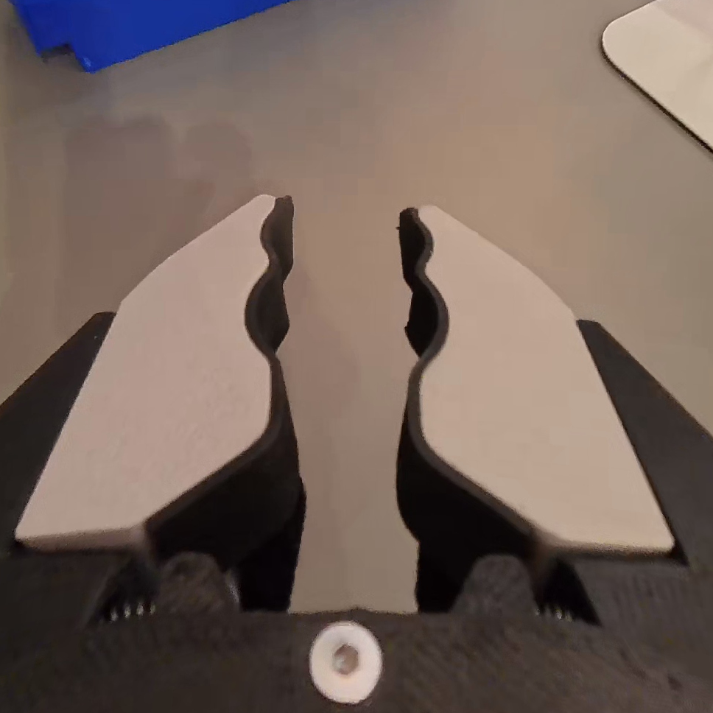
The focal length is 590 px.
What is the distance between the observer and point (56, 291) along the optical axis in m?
0.260

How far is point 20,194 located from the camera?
27.6 cm

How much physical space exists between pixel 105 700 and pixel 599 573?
0.047 meters

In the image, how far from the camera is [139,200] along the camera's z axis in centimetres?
27.9

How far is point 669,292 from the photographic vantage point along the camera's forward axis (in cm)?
28.4

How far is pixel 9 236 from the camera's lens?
0.878ft

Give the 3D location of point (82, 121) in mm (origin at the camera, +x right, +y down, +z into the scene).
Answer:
(-145, -126, 292)

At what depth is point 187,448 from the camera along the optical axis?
7.4cm

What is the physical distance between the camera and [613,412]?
0.080 meters

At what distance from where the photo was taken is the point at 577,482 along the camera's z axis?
7.3 cm

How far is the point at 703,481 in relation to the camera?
73 mm

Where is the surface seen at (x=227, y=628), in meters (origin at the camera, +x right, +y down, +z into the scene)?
(-0.011, 0.022, 0.056)

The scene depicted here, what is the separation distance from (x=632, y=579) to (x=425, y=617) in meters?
0.023

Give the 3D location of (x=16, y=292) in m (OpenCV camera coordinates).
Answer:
(-0.151, -0.031, 0.259)
